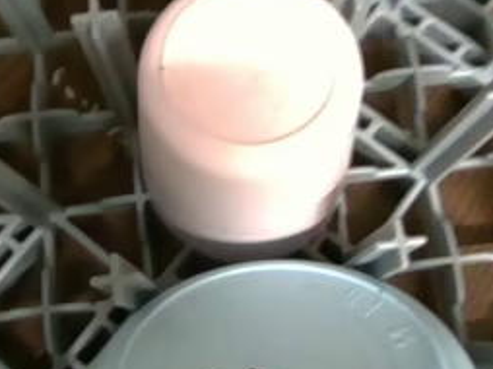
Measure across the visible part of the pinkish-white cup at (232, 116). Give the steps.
True size ≈ 5.6 cm
Opposite edges: (138, 116), (356, 116)
Apparent size = 356 − 138 = 218 px
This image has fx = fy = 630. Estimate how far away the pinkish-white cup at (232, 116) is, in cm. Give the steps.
Distance from the camera = focal length × true size / apparent size = 630 × 5.6 / 218 = 16.2 cm
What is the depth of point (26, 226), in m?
0.24
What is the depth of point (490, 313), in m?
0.24
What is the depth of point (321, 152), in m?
0.16
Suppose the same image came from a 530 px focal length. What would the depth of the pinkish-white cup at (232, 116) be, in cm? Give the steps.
Distance from the camera = focal length × true size / apparent size = 530 × 5.6 / 218 = 13.6 cm
